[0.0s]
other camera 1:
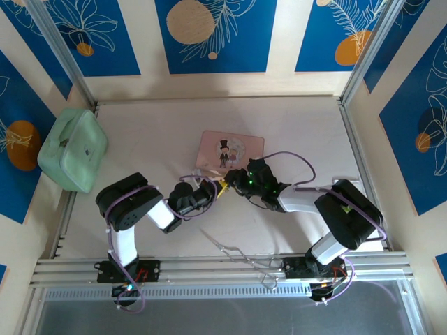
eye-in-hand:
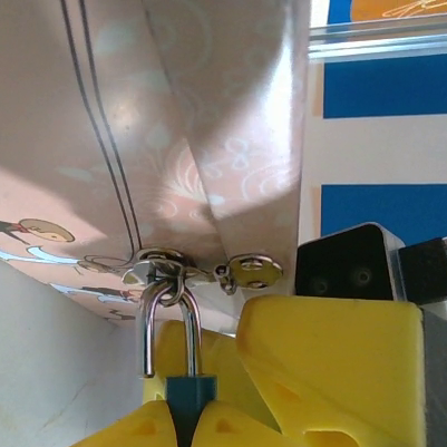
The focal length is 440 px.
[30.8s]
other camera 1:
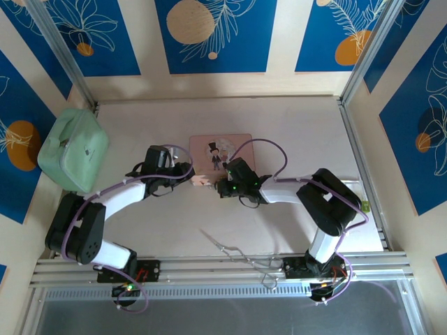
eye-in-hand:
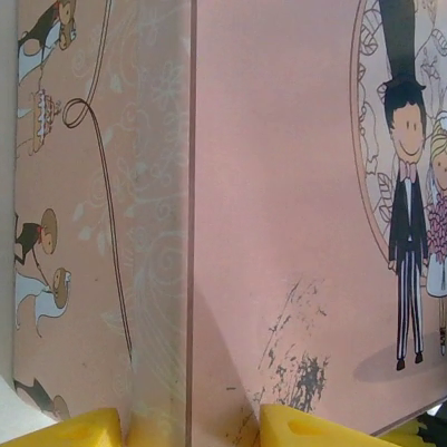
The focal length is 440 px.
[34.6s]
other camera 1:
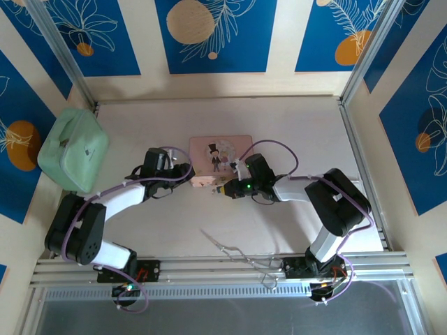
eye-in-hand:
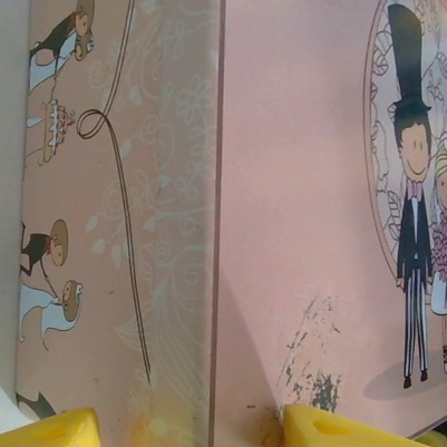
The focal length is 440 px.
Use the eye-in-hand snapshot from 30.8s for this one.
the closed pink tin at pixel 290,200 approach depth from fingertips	3.0 centimeters
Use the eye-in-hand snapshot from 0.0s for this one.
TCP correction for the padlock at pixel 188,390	right: 0.1 centimeters and up: 1.0 centimeters
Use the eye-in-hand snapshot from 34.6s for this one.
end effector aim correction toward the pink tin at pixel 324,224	right: 3.4 centimeters and up: 3.5 centimeters
